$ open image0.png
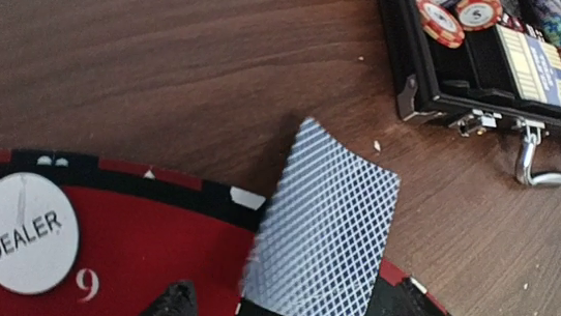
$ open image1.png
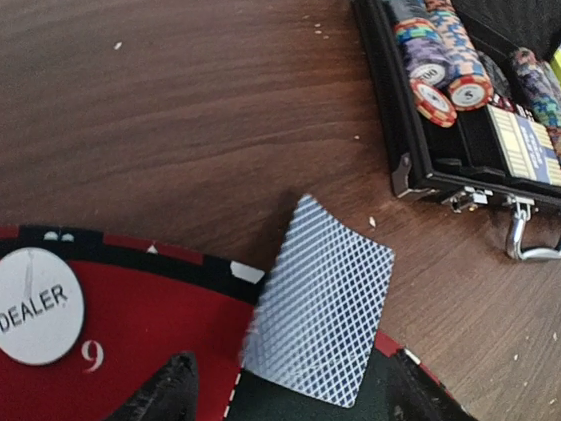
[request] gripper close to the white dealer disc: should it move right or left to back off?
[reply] Right.
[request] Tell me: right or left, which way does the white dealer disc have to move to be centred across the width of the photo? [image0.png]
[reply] Right.
